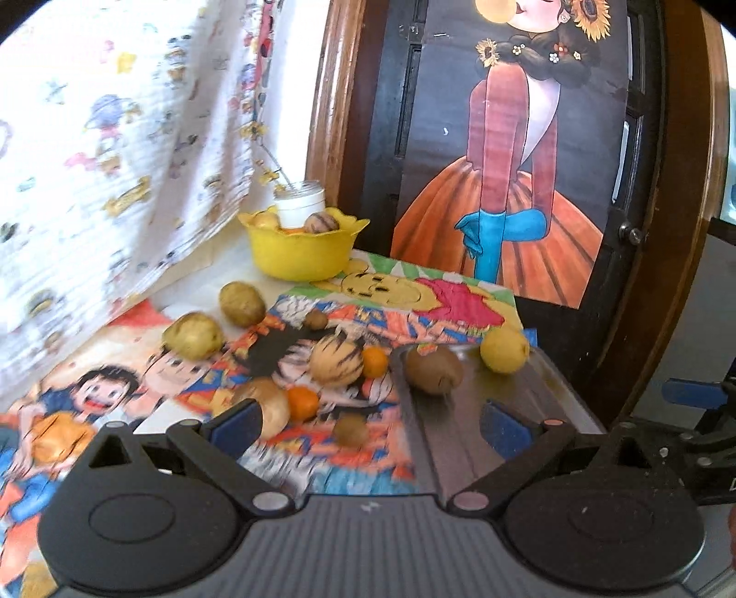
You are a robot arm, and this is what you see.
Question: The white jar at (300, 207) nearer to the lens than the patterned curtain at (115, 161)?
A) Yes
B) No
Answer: B

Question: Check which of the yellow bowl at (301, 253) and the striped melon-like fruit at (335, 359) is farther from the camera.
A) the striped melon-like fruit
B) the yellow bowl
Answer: B

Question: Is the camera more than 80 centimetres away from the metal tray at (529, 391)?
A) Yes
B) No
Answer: B

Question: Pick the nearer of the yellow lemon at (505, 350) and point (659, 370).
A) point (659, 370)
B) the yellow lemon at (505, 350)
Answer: B

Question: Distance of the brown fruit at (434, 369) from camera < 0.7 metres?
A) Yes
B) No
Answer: A

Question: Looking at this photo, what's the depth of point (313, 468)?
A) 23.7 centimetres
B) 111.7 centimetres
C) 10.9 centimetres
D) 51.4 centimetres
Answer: A

